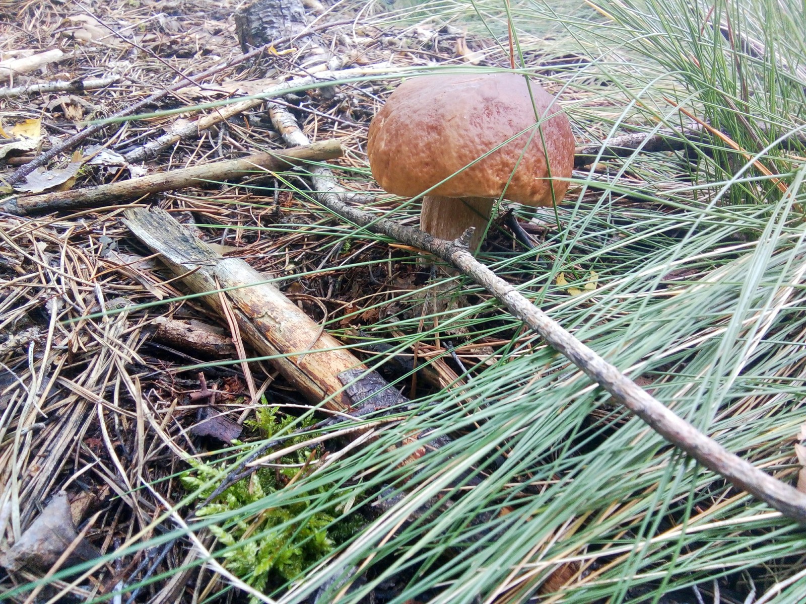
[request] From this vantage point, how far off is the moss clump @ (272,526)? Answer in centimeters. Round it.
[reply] 19 centimeters
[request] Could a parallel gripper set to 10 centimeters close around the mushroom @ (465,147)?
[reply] Yes
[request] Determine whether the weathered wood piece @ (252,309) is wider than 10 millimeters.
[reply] Yes
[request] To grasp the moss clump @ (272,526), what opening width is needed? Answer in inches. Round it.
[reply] 2 inches
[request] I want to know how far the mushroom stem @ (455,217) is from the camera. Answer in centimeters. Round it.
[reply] 27 centimeters
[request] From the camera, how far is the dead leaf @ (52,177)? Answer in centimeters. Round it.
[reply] 32 centimeters
